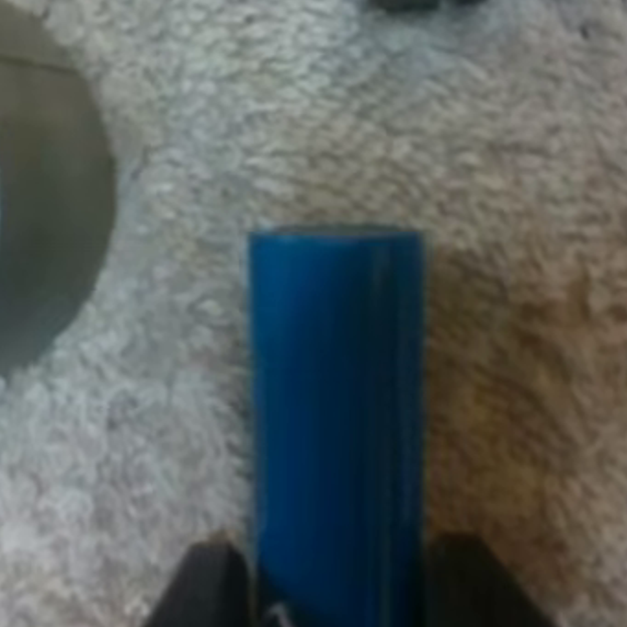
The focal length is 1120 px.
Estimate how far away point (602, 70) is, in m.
0.117
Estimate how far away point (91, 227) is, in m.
0.119
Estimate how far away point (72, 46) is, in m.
0.127
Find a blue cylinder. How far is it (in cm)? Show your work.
Position in the image: (335, 293)
Edges: (256, 465), (421, 465)
Size in pixels = 421 - 256 = 165 px
True size ≈ 1.4 cm
Depth = focal length · true size / size in pixels = 1120 · 1.4 / 165 = 9.5 cm
